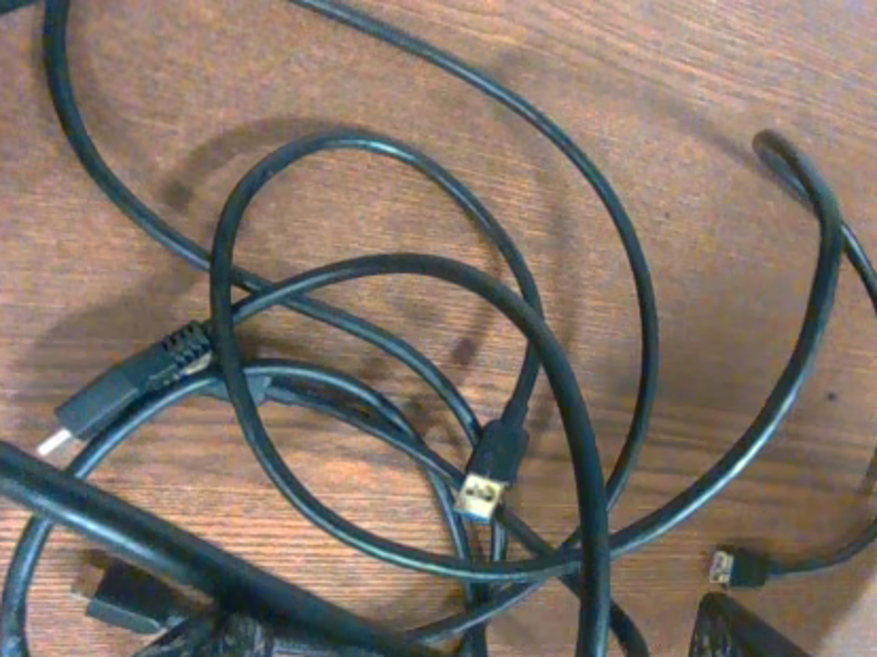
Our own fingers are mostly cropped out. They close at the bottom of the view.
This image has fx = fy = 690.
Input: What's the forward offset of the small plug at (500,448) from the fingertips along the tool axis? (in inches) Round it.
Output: 5 in.
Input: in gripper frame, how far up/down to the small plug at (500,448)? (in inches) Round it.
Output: Down: 2 in.
